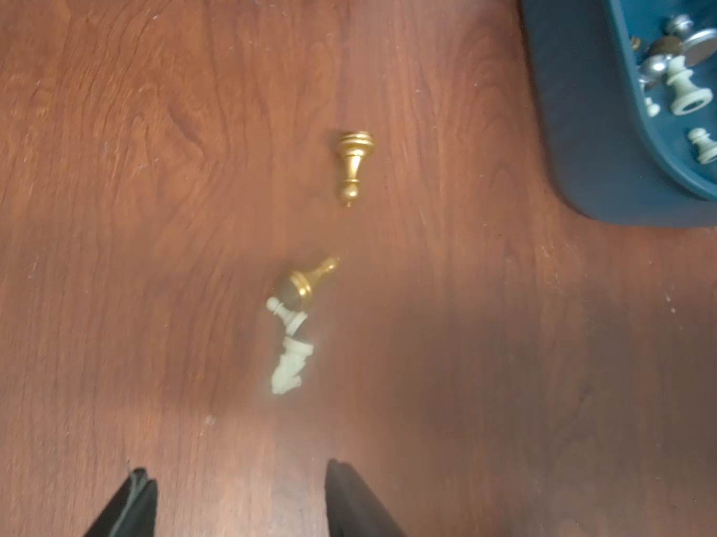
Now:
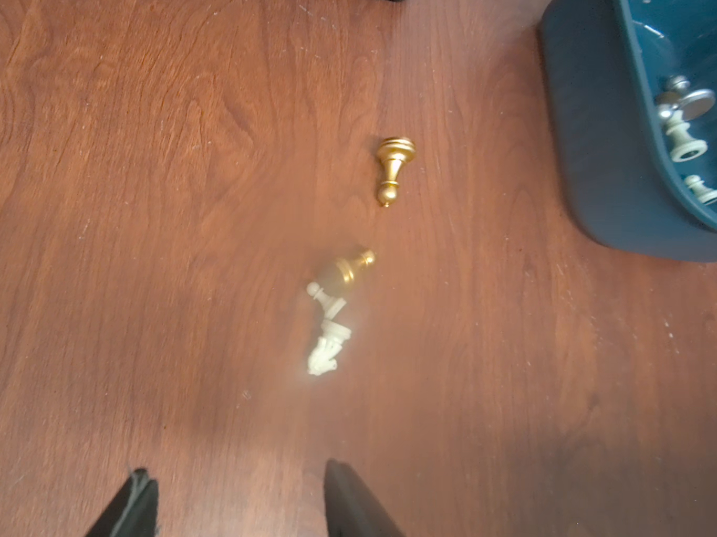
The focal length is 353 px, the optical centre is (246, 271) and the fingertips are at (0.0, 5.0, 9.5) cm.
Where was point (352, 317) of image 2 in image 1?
[317, 329]
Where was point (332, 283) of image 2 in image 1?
[292, 296]
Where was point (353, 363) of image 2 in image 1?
[319, 377]
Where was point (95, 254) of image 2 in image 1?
[46, 292]
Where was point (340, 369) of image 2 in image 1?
[306, 385]
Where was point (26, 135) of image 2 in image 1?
out of view
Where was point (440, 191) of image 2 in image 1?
[409, 181]
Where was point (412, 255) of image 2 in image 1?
[380, 255]
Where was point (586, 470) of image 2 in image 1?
[578, 464]
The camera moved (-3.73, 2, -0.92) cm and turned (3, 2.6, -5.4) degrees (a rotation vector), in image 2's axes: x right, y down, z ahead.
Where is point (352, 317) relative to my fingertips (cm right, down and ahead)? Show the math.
Same point in image 1: (317, 329)
Lens distortion: small
Without the rotation = (317, 329) rotated by (-3, -2.6, 5.4) degrees = (295, 353)
Disparity in x = 295 - 352 = -57 px
Pixels from centre = 295 - 246 = 49 px
Depth = (focal length · move right - pixels from centre · move ahead) / disparity = (353 · (-3.73) - 49 · (-0.92)) / (-57) = (-1316.69 - (-45.08)) / (-57) = -1271.61 / (-57) = 22.3 cm
Right of the camera = (x - centre x) · depth / focal length = (352 - 246) · 22.3 / 353 = 6.7 cm
Down from the camera = (y - centre y) · depth / focal length = (317 - 271) · 22.3 / 353 = 2.9 cm
From the fingertips = (right, down, depth) - fingertips = (6.7, 2.9, 22.3) - (0.0, 5.0, 9.5) = (6.7, -2.1, 12.8) cm
Between the fingers? no
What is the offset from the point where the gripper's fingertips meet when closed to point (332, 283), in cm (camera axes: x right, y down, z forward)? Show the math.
Same point in image 1: (292, 296)
Lens distortion: small
Without the rotation = (292, 296) rotated by (-3, -2.6, 5.4) degrees = (273, 318)
Disparity in x = 273 - 332 = -59 px
Pixels from centre = 273 - 246 = 27 px
Depth = (focal length · move right - pixels from centre · move ahead) / disparity = (353 · (-3.73) - 27 · (-0.92)) / (-59) = (-1316.69 - (-24.84)) / (-59) = -1291.85 / (-59) = 21.9 cm
Right of the camera = (x - centre x) · depth / focal length = (332 - 246) · 21.9 / 353 = 5.3 cm
Down from the camera = (y - centre y) · depth / focal length = (283 - 271) · 21.9 / 353 = 0.7 cm
From the fingertips = (right, down, depth) - fingertips = (5.3, 0.7, 21.9) - (0.0, 5.0, 9.5) = (5.3, -4.3, 12.4) cm
Between the fingers? no
